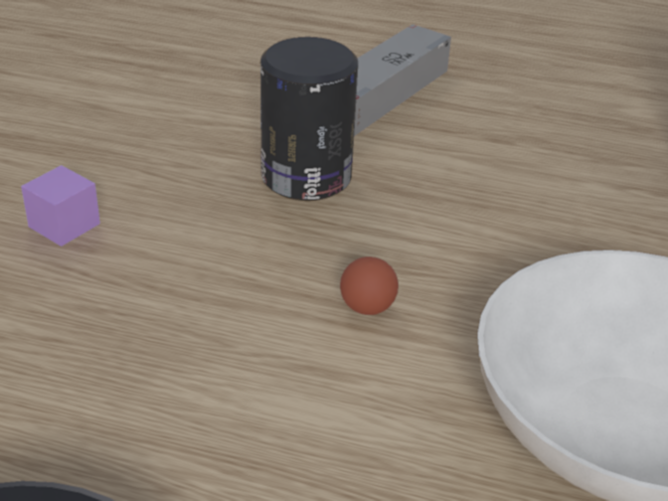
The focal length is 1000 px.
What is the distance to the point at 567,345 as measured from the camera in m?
0.650

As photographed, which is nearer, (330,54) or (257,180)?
(330,54)

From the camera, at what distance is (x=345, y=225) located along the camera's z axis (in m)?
0.769

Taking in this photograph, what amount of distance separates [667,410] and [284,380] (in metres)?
0.237

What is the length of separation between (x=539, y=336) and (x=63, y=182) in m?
0.359

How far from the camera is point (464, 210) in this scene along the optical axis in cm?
79.0

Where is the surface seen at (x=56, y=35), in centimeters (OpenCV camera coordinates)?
(-28.3, -21.9, 101.2)

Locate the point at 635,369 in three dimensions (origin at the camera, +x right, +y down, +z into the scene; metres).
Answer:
(0.193, 0.076, 0.646)

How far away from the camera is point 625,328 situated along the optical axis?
2.160ft

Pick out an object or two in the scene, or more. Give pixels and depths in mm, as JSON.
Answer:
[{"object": "can", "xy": [307, 117], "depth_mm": 742}, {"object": "cube", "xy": [61, 205], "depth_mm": 716}, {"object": "ball", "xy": [369, 285], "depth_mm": 660}, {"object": "bowl", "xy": [626, 374], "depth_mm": 643}]

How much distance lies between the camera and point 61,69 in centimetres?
95.5

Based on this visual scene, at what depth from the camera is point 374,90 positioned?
2.858ft

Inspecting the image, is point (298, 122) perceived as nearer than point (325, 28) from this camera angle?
Yes

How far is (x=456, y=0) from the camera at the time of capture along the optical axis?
111.5 cm

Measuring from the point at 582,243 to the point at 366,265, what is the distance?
193mm

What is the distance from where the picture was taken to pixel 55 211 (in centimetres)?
71.4

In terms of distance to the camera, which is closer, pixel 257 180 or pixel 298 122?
pixel 298 122

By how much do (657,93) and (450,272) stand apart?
35.9 cm
